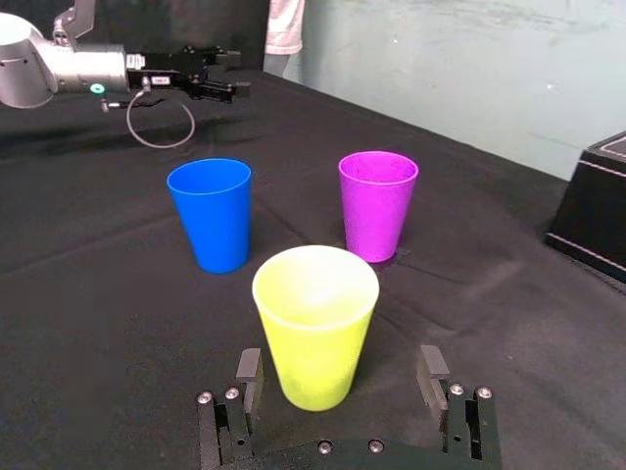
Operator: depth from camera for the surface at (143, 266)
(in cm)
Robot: 34.0 cm
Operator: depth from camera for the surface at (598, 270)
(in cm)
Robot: 33.1 cm
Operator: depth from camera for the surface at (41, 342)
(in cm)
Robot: 27.0 cm
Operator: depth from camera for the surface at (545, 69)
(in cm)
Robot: 68.9 cm
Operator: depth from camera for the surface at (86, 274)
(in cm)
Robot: 33.1 cm
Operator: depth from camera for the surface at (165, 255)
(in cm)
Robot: 35.2 cm
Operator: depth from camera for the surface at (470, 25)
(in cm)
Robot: 78.0 cm
